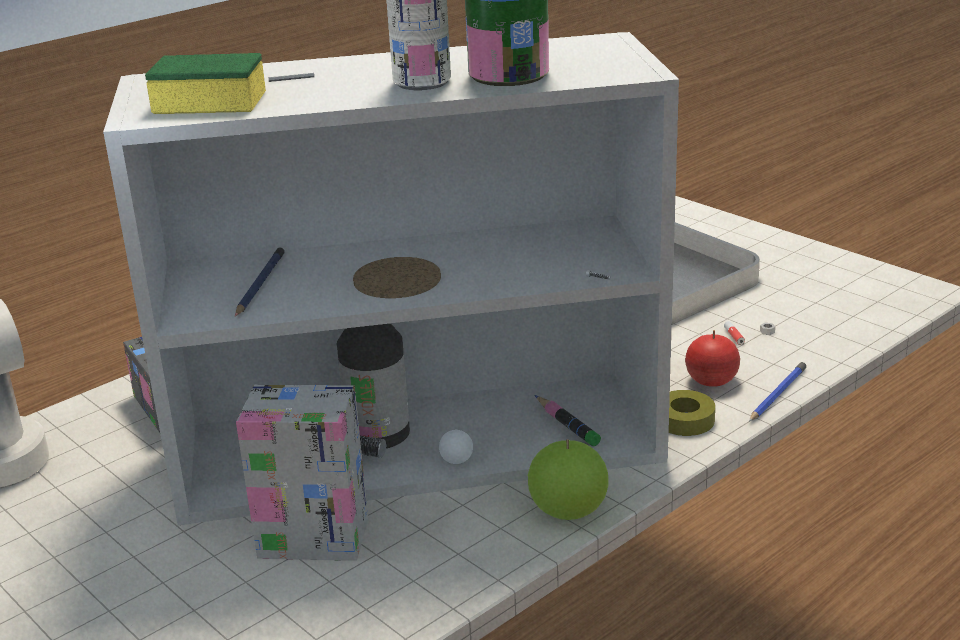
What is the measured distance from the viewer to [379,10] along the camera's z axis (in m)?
5.933

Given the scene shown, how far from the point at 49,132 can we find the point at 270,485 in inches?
146.95

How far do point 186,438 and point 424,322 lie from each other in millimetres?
281

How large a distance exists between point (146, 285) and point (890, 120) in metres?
3.609

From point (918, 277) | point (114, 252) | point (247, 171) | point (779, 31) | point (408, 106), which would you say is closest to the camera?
point (408, 106)

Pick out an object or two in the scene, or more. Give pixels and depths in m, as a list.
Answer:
- pencil (778, 390): 1.417 m
- coaster (397, 277): 1.241 m

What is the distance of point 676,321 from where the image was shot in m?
1.588

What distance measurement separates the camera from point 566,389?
1430 millimetres

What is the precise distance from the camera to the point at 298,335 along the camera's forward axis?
4.491ft

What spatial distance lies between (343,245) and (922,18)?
4.700 m

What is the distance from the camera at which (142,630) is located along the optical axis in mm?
1120

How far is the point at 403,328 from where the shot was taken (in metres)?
1.385

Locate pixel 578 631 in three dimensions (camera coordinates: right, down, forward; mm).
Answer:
(163, 516, 2100)

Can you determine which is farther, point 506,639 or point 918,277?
point 506,639

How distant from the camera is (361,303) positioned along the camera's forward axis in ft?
3.947

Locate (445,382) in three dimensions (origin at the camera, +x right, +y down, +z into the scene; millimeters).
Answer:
(-39, 70, 1425)

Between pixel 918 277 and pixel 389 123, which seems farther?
pixel 918 277

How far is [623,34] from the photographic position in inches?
49.95
